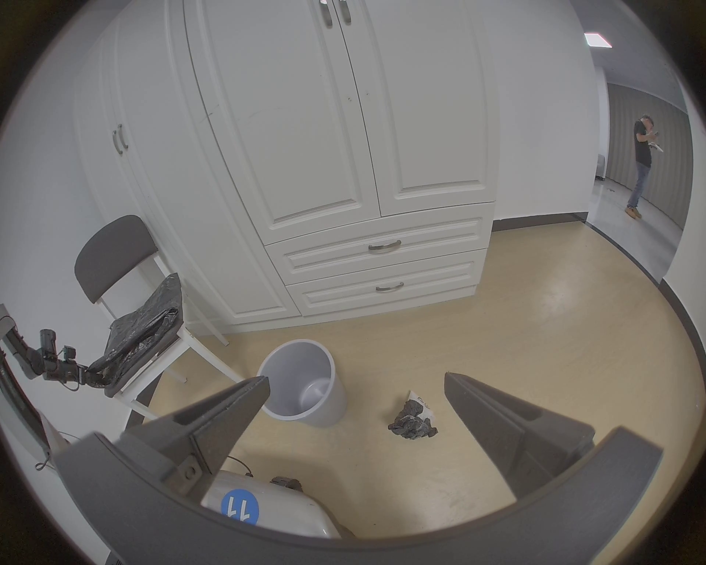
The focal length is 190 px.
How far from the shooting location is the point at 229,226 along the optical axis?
0.55m

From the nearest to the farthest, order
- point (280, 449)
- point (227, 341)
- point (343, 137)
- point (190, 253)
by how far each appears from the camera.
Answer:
1. point (343, 137)
2. point (280, 449)
3. point (190, 253)
4. point (227, 341)

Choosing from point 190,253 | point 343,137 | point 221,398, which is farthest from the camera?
point 190,253

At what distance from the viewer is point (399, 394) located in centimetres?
57.0

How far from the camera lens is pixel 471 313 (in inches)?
29.05

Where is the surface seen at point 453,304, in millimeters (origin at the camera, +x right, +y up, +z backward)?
(461, -98, -800)

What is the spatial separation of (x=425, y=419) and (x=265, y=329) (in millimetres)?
826

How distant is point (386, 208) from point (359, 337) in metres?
0.52

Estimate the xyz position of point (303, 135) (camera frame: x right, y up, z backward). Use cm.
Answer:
(-12.7, 37.8, -40.5)

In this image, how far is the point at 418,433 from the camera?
0.39m

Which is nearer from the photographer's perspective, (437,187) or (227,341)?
(437,187)

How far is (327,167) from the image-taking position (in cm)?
46.3

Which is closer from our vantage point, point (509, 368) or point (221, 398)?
point (221, 398)

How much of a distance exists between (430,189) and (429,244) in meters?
0.19

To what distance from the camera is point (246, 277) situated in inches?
27.28

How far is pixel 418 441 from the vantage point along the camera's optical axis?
1.453 ft

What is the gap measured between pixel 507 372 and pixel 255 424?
3.076ft

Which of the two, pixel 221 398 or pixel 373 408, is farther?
pixel 373 408

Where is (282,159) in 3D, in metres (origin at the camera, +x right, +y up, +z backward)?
(-0.189, 0.335, -0.440)

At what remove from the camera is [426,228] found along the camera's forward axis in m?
0.59

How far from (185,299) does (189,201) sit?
44.9 centimetres

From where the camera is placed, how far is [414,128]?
39.6 cm

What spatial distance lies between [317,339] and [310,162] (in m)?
0.69
